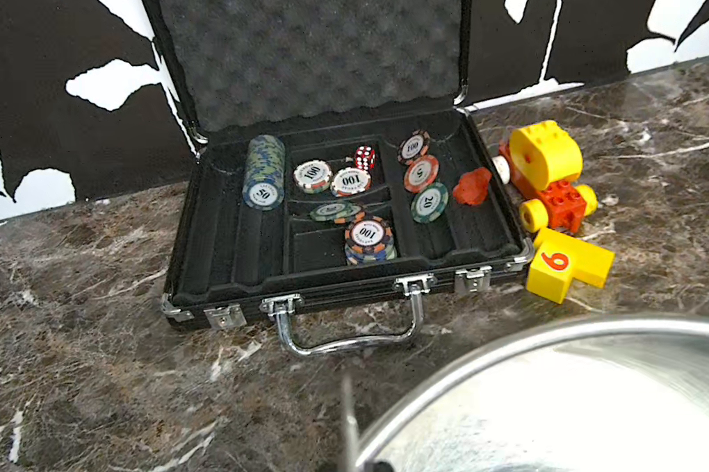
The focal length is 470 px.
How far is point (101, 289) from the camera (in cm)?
43.4
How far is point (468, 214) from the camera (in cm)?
41.7
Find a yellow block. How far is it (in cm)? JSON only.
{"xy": [546, 153], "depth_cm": 39.2}
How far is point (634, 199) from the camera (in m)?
0.435
